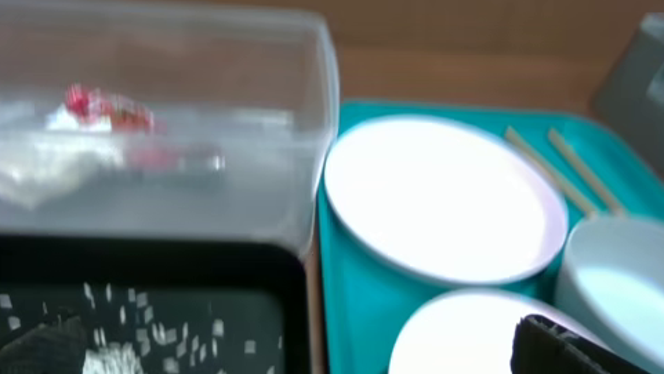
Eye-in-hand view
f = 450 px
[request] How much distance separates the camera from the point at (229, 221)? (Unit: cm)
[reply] 29.0 centimetres.
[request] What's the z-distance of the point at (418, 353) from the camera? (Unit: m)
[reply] Depth: 0.232 metres.
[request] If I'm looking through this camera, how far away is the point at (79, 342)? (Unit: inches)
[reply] It's 3.6 inches away.
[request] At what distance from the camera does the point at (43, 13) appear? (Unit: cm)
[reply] 34.9 centimetres, roughly.
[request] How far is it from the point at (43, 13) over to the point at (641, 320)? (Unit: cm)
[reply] About 49.9 centimetres apart.
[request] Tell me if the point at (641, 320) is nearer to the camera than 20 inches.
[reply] yes
